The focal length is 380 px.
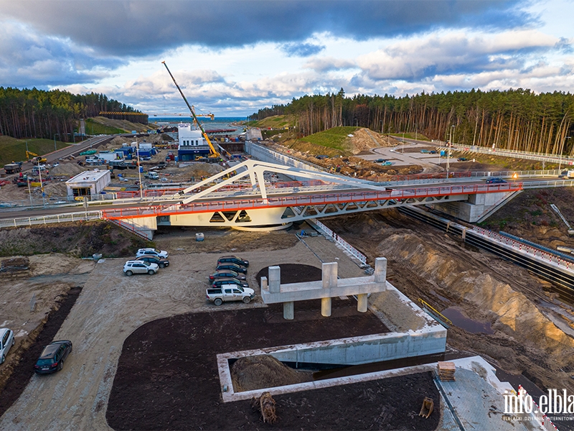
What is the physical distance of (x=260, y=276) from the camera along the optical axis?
1389 inches

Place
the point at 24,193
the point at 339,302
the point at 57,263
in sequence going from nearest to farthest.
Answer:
the point at 339,302
the point at 57,263
the point at 24,193

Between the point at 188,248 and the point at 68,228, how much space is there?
13147 mm

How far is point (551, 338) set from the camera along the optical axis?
28334 mm

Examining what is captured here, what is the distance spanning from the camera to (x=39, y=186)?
227 ft

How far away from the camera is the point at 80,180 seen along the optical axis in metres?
59.9

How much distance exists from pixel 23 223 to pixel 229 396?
3455cm

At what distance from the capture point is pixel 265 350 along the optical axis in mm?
23920

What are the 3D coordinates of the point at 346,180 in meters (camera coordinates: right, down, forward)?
(7.90, -4.57, 49.73)

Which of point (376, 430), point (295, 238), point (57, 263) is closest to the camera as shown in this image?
point (376, 430)

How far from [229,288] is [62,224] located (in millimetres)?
24156

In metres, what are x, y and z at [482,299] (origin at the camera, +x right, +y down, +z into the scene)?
(18.30, 7.82, 35.15)

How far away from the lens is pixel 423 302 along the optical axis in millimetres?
34730

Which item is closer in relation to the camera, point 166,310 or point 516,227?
point 166,310

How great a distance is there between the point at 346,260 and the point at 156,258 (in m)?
19.0

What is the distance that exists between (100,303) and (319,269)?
63.3 ft

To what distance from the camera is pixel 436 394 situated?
20.6 meters

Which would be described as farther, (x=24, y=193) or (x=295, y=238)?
(x=24, y=193)

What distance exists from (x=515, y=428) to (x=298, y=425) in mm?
10679

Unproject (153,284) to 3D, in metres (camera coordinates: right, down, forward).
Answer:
(-11.76, 6.04, 33.64)

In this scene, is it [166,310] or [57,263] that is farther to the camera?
[57,263]

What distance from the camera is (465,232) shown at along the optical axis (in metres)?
51.8

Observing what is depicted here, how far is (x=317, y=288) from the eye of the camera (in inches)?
1077
